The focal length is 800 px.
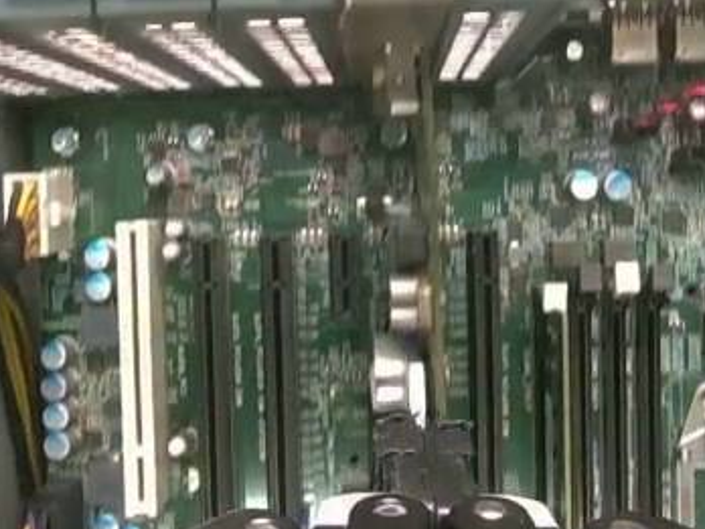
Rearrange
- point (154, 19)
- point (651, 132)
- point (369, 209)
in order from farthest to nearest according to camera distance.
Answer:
point (369, 209) → point (651, 132) → point (154, 19)

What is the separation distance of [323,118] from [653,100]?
0.098 m

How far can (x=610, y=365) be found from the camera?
0.780ft

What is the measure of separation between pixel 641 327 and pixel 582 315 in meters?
0.018

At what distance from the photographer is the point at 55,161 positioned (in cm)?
24.3

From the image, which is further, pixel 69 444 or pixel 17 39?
pixel 69 444

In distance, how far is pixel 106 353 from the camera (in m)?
0.246

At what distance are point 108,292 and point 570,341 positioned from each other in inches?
5.38

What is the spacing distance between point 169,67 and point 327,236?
73mm

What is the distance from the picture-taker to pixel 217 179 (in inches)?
9.50

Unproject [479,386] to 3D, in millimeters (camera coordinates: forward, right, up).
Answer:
(241, 38, -36)

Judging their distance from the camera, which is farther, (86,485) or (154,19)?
(86,485)

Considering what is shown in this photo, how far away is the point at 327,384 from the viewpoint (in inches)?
9.64

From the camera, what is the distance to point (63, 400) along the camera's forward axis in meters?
0.244

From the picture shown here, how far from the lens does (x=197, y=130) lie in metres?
0.239

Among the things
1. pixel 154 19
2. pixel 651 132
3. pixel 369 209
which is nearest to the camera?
pixel 154 19

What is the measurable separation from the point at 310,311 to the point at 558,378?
76mm

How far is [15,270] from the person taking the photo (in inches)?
7.69

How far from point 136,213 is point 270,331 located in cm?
5.4

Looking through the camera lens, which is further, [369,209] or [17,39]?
[369,209]

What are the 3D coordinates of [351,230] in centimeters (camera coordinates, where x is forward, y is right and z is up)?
(24.1, 0.0, 1.1)

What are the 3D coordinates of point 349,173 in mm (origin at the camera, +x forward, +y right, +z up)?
(239, -1, 28)

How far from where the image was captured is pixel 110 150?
24.2 centimetres
